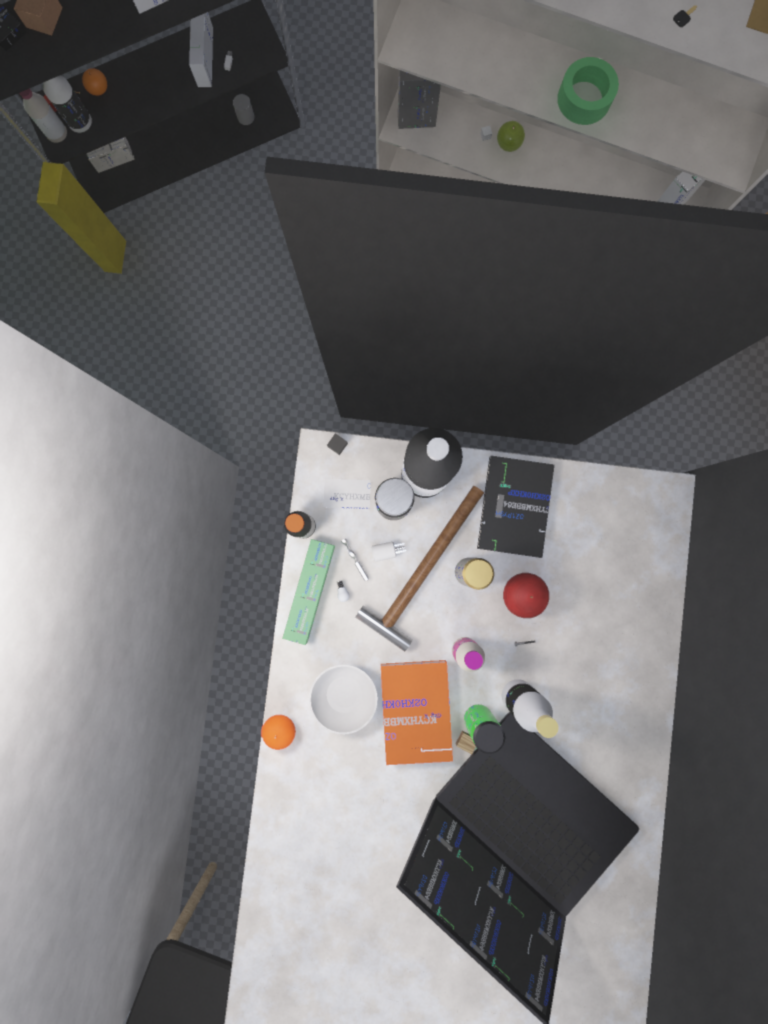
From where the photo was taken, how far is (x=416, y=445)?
101.7cm

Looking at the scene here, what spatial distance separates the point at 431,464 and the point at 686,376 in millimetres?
690

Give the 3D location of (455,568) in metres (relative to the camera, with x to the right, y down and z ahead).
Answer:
(0.131, 0.103, 1.250)

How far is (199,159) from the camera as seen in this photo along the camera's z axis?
2269 millimetres

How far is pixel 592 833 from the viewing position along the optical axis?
48.04 inches

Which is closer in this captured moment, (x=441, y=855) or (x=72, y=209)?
(x=441, y=855)

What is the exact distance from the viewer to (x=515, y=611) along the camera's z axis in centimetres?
120.0

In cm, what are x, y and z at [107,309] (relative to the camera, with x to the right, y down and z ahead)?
(-90.9, -66.5, 224.4)

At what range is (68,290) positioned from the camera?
2247mm

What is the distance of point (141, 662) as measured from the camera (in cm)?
149.3

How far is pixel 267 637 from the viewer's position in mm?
2176

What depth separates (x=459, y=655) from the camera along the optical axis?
1158 millimetres

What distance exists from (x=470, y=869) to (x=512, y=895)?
0.09 m

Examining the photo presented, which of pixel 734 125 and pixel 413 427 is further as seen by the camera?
pixel 413 427

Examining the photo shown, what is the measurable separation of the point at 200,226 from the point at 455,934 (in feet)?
6.98

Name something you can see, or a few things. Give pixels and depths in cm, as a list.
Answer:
- block (465, 742): 122.2 cm
- bottle (529, 708): 108.2 cm

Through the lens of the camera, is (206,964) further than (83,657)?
Yes

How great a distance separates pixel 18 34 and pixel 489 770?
2.02 metres
